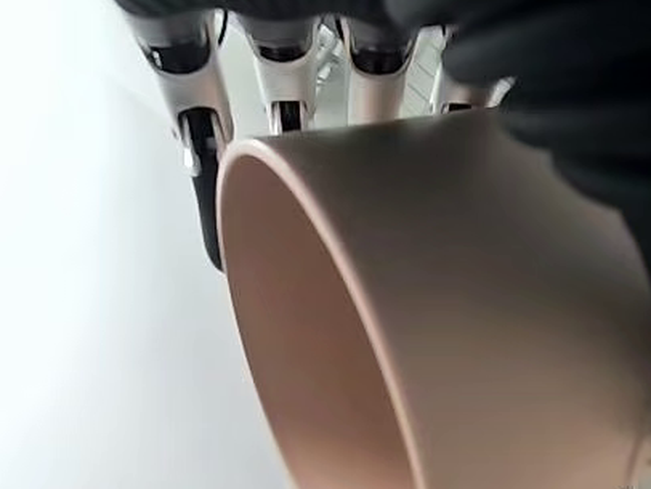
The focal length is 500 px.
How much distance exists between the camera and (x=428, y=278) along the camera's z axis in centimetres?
7.9

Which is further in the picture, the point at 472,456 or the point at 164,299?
the point at 164,299

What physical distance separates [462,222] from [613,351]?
32 millimetres

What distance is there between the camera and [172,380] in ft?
2.910

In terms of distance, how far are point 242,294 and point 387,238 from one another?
0.284 ft

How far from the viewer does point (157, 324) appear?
36.68 inches

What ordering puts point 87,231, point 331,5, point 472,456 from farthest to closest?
point 87,231 > point 331,5 > point 472,456

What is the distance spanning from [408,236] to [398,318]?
0.050ft

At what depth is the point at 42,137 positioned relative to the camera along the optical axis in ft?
3.515

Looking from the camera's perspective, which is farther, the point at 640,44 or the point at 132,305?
the point at 132,305

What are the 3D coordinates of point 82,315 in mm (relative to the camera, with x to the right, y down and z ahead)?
(-418, 124, 900)

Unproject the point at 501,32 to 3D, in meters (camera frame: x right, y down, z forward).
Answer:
(0.020, -0.024, 0.057)

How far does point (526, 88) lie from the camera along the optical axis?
6.1 centimetres

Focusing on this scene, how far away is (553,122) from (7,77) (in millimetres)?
1302

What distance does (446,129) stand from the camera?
0.101 metres

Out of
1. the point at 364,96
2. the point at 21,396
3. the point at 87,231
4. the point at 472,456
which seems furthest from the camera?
the point at 87,231

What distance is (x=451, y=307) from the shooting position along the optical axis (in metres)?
0.077

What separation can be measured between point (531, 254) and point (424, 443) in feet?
0.121

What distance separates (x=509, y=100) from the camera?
0.066 meters

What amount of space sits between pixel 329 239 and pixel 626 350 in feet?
0.166

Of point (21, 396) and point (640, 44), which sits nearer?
point (640, 44)

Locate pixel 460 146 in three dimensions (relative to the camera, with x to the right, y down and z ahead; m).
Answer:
(0.026, -0.019, 0.097)

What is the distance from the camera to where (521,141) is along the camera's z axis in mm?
68
